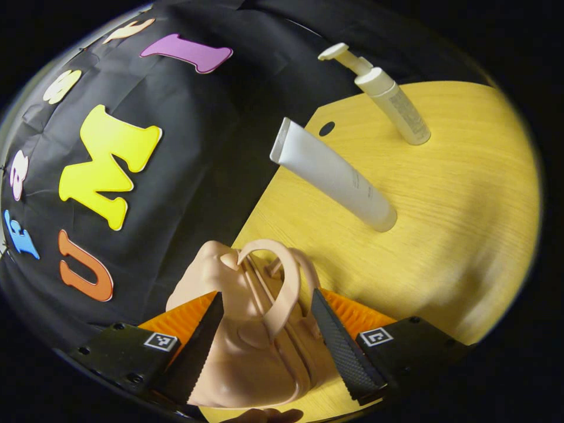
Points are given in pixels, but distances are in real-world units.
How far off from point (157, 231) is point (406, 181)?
48.3 cm

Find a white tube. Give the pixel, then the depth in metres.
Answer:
(334, 176), 0.124 metres

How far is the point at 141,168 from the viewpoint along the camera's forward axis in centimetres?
31.8

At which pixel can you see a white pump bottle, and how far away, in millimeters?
(390, 100), 136 millimeters

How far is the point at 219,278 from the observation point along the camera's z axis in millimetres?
154

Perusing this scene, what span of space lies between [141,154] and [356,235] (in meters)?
0.45

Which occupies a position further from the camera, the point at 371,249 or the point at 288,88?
the point at 288,88

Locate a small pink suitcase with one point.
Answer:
[240,346]

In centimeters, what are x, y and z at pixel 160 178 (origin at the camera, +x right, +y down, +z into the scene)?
(-26.8, -8.5, 34.2)

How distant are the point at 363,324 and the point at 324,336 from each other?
3.0 cm

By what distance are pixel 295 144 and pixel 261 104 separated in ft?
1.25

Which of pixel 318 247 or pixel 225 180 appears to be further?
pixel 225 180

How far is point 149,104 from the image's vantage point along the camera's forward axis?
28.0cm

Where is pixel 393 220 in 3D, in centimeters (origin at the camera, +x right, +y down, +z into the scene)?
(11.6, 1.0, 16.7)

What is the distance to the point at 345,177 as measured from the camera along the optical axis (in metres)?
0.13

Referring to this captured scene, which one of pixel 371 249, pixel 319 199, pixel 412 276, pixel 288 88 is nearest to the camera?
pixel 412 276

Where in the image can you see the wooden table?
(457,194)

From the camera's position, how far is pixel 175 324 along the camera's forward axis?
0.07 metres

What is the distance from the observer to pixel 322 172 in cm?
12.0

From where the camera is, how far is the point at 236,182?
16.23 inches

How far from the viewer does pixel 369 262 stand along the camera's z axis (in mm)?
173
